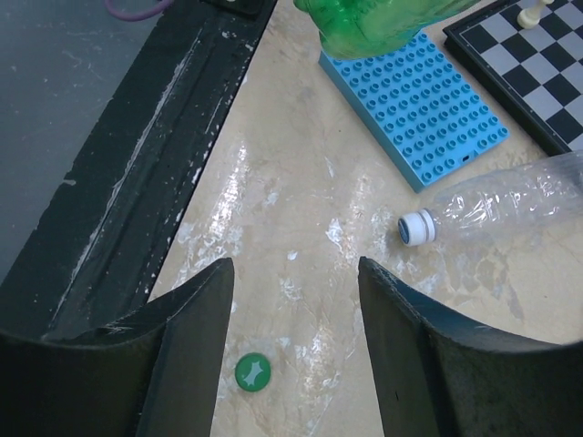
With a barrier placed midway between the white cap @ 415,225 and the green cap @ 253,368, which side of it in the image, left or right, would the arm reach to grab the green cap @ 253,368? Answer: Left
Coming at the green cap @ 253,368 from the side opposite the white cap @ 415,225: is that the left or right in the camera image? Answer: Left
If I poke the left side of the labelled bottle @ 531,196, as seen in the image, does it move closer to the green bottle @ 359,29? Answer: No
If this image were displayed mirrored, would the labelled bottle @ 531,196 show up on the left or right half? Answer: Left
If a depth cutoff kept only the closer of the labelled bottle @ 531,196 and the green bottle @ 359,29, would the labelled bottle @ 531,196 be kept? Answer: No
